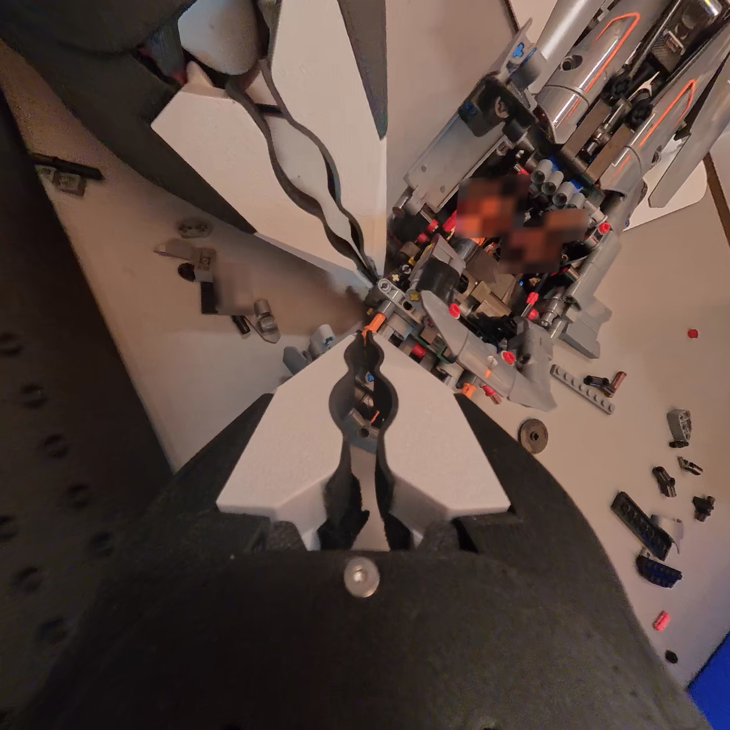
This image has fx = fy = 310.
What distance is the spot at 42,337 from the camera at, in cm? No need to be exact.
12 cm.

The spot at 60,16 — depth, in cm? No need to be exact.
7 cm.

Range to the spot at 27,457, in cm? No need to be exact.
12 cm.

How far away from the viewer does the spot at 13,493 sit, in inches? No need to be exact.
5 in.

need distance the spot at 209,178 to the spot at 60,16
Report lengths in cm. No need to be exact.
4 cm.

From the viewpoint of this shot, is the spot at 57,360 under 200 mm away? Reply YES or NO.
YES.

